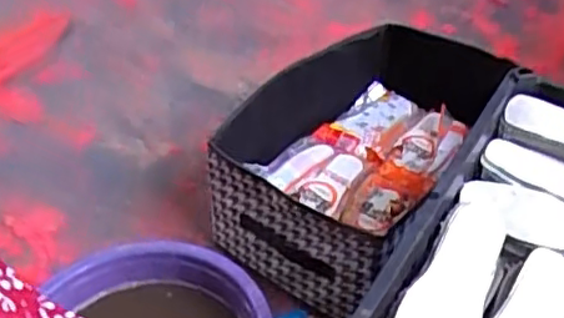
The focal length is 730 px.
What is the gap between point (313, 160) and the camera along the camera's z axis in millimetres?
1126

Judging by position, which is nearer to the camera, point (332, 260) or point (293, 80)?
point (332, 260)

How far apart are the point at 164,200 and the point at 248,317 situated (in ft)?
1.176

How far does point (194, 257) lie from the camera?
91.8cm

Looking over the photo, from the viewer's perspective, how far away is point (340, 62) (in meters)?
1.157

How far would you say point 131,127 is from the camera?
132.4cm

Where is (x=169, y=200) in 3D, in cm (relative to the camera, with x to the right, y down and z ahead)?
(-18.0, 6.6, 118.9)

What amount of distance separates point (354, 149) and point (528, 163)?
33.1cm

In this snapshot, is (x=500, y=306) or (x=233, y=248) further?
(x=233, y=248)

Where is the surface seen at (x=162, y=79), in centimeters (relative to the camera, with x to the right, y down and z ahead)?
(-23.4, -15.8, 145.4)

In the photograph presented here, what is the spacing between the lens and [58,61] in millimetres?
1513

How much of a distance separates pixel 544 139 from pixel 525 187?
82mm

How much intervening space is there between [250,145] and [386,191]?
21.0 centimetres

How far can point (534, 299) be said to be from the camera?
71.0cm

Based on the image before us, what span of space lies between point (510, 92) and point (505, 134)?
0.054 meters

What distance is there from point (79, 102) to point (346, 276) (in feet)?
2.380

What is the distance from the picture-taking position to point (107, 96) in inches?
54.61

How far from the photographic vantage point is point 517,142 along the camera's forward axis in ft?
2.825

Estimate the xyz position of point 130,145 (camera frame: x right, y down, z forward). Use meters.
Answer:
(-0.264, -0.024, 1.297)

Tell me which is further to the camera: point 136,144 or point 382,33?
point 136,144

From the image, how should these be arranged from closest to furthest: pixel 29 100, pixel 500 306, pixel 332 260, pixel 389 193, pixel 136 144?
pixel 500 306, pixel 332 260, pixel 389 193, pixel 136 144, pixel 29 100

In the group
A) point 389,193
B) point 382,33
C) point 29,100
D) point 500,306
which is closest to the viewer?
point 500,306

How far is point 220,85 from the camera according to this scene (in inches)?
58.70
